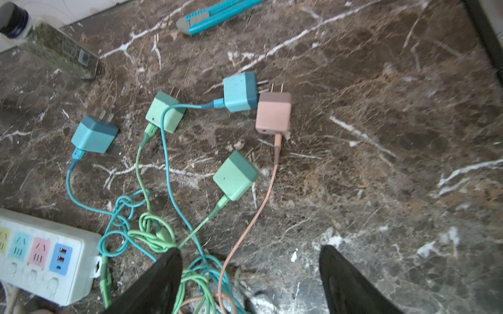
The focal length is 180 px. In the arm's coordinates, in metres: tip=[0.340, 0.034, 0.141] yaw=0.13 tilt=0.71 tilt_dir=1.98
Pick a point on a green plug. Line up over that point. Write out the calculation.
Green plug: at (235, 175)
Going straight down, the gripper lands at: (273, 221)
Offset right in the image ≈ -0.042 m
Offset up in the image ≈ 0.052 m
Image right, in the arm's axes = (cos(yaw), sin(yaw)) = (cos(0.13), sin(0.13)) = (0.992, 0.130)
Image up, in the arm's axes = (-sin(yaw), cos(yaw)) = (-0.130, 0.992)
Move = offset right × image right + offset up × image up = -0.042 × (0.992, 0.130) + 0.052 × (-0.130, 0.992) = (-0.048, 0.046) m
Target = tip + move = (0.340, 0.034) + (-0.048, 0.046) = (0.292, 0.080) m
Length of the move = √((-0.048)² + 0.046²) = 0.066 m
Lined up before the move (within 0.02 m)? 0.066 ≥ 0.02, so no
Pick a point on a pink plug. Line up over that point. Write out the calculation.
Pink plug: at (273, 114)
Going straight down, the gripper lands at: (273, 221)
Offset right in the image ≈ 0.007 m
Offset up in the image ≈ 0.120 m
Image right, in the arm's axes = (cos(yaw), sin(yaw)) = (cos(0.13), sin(0.13)) = (0.992, 0.130)
Image up, in the arm's axes = (-sin(yaw), cos(yaw)) = (-0.130, 0.992)
Move = offset right × image right + offset up × image up = 0.007 × (0.992, 0.130) + 0.120 × (-0.130, 0.992) = (-0.009, 0.120) m
Target = tip + move = (0.340, 0.034) + (-0.009, 0.120) = (0.331, 0.154) m
Length of the move = √((-0.009)² + 0.120²) = 0.120 m
Lined up before the move (within 0.02 m)? 0.120 ≥ 0.02, so no
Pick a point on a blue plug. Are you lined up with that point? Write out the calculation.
Blue plug: at (239, 91)
Going straight down, the gripper lands at: (273, 221)
Offset right in the image ≈ -0.037 m
Offset up in the image ≈ 0.154 m
Image right, in the arm's axes = (cos(yaw), sin(yaw)) = (cos(0.13), sin(0.13)) = (0.992, 0.130)
Image up, in the arm's axes = (-sin(yaw), cos(yaw)) = (-0.130, 0.992)
Move = offset right × image right + offset up × image up = -0.037 × (0.992, 0.130) + 0.154 × (-0.130, 0.992) = (-0.057, 0.148) m
Target = tip + move = (0.340, 0.034) + (-0.057, 0.148) = (0.283, 0.182) m
Length of the move = √((-0.057)² + 0.148²) = 0.159 m
Lined up (within 0.02 m)? 0.159 ≥ 0.02, so no
